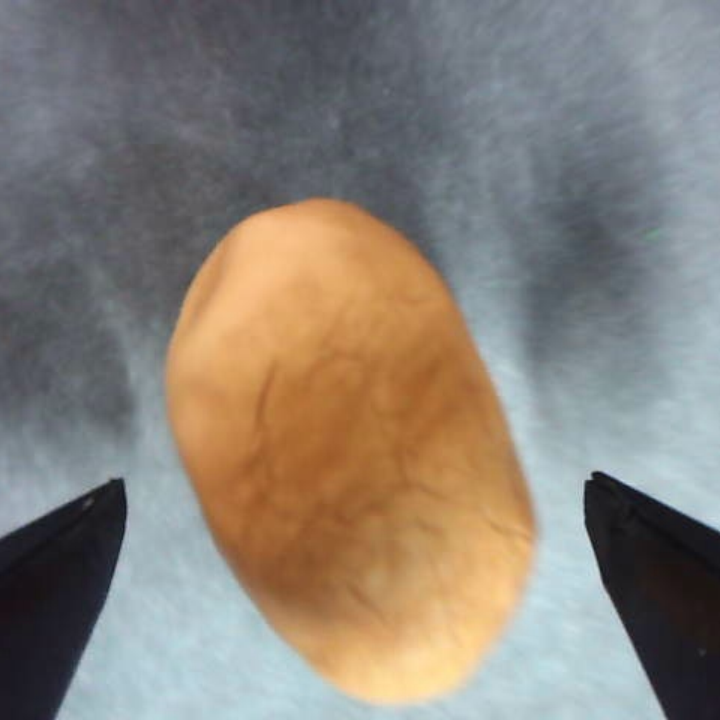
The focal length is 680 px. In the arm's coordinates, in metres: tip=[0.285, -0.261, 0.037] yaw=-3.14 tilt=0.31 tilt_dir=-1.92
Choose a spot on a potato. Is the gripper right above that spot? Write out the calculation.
Potato: at (350, 452)
Spot straight below the gripper: (357, 498)
Gap right in the picture ≈ -0.004 m
Gap up in the picture ≈ 0.013 m
Picture right, in the arm's axes = (cos(yaw), sin(yaw)) = (cos(-3.14), sin(-3.14)) = (-1.000, -0.002)
Picture up, in the arm's axes = (-sin(yaw), cos(yaw)) = (0.002, -1.000)
Move = gap right × picture right + gap up × picture up = -0.004 × (-1.000, -0.002) + 0.013 × (0.002, -1.000) = (0.004, -0.013) m
Goal = tip + move = (0.285, -0.261) + (0.004, -0.013) = (0.289, -0.274) m
Length of the move = √(0.004² + (-0.013)²) = 0.014 m
Lined up (within 0.02 m)? 0.014 < 0.02, so yes
